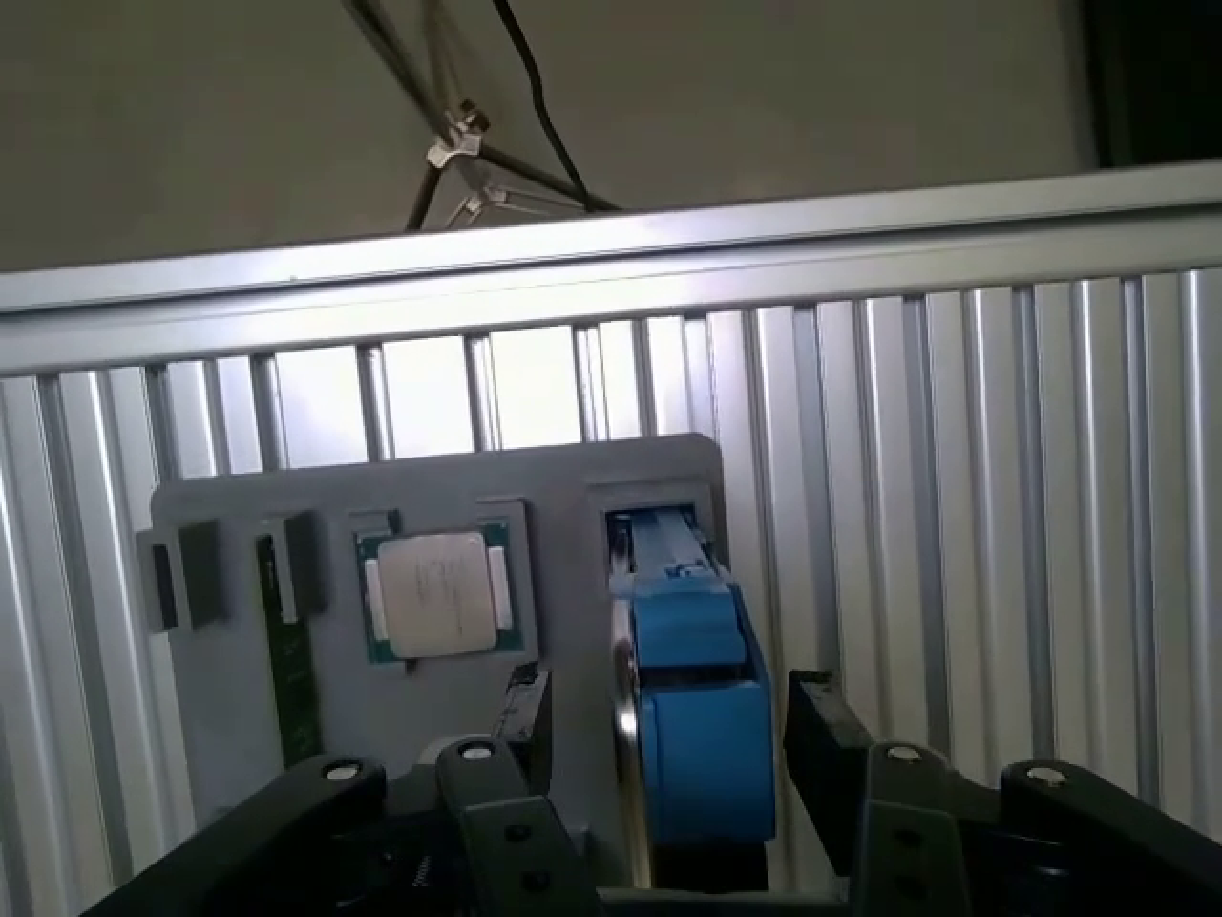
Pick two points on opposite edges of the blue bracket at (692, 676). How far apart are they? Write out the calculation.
Physical size ≈ 2.1 cm
Edge pixels: (641, 685), (762, 666)
Size in pixels = √((762 − 641)² + (685 − 666)²) = 122 px
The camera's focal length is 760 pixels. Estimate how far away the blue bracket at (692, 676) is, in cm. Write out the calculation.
Distance = focal length × physical size ÷ size in pixels = 760 × 2.1 ÷ 122 = 13.1 cm
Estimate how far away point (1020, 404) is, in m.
0.28
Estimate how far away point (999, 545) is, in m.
0.28
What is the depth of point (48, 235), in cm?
107.3
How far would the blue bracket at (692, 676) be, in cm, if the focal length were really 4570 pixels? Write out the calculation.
Distance = focal length × physical size ÷ size in pixels = 4570 × 2.1 ÷ 122 = 78.7 cm
